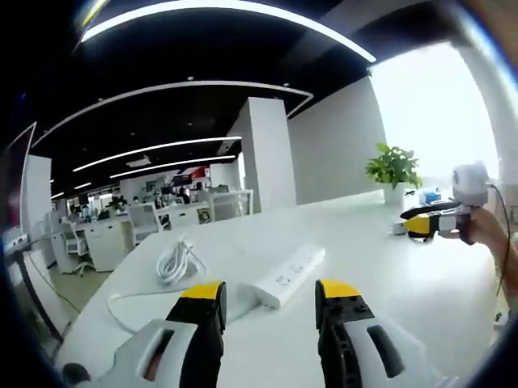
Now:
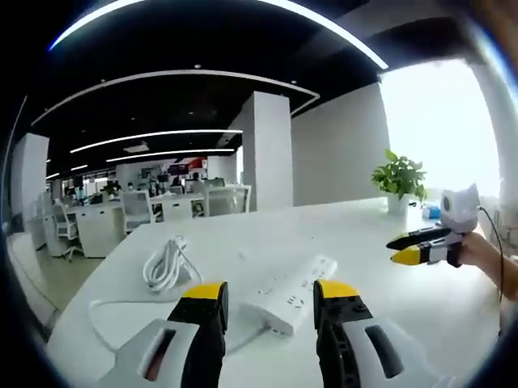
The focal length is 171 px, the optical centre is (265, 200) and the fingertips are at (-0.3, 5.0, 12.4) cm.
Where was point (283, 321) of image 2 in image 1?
[272, 296]
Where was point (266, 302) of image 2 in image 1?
[259, 281]
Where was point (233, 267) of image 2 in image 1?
[235, 260]
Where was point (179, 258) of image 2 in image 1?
[187, 255]
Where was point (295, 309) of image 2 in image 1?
[283, 286]
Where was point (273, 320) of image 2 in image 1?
[264, 297]
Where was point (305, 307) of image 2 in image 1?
[292, 285]
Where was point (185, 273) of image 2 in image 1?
[193, 267]
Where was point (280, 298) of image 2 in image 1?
[270, 278]
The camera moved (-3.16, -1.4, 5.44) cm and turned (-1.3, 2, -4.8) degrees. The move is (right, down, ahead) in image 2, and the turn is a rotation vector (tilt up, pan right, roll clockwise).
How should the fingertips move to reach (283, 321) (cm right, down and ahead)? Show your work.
Same point in image 1: (272, 296)
Lens distortion: too large to triangulate
Estimated depth ≈ 17.4 cm
Right of the camera ≈ 2.4 cm
Down from the camera ≈ 15.4 cm
From the fingertips = (right, down, depth) - fingertips = (2.4, 15.4, 17.4) - (-0.3, 5.0, 12.4) = (2.7, 10.4, 5.0) cm
Between the fingers? no
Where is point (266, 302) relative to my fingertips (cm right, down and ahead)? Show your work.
Same point in image 1: (259, 281)
Lens distortion: too large to triangulate
Estimated depth ≈ 20.2 cm
Right of the camera ≈ 0.2 cm
Down from the camera ≈ 14.0 cm
From the fingertips = (right, down, depth) - fingertips = (0.2, 14.0, 20.2) - (-0.3, 5.0, 12.4) = (0.5, 9.0, 7.8) cm
Between the fingers? no
